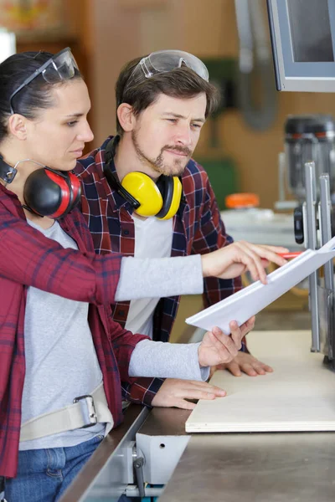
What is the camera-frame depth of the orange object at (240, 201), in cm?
525.5
